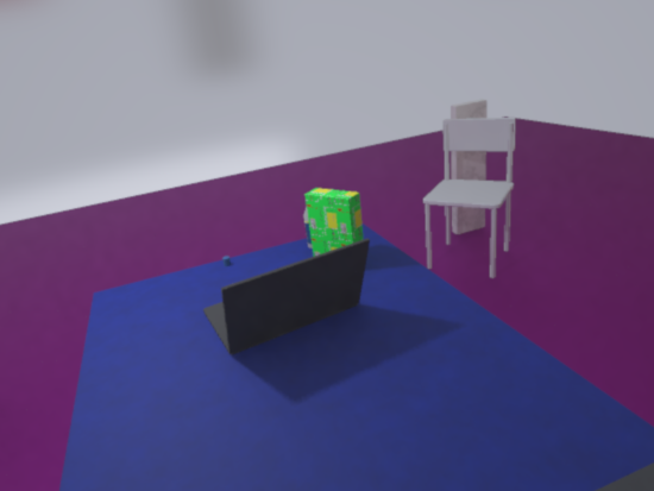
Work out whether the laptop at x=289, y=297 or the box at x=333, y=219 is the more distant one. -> the box
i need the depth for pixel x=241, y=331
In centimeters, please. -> 105.4 cm
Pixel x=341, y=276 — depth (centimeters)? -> 111.5 cm
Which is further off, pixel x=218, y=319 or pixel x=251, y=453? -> pixel x=218, y=319
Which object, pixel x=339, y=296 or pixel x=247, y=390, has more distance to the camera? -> pixel x=339, y=296
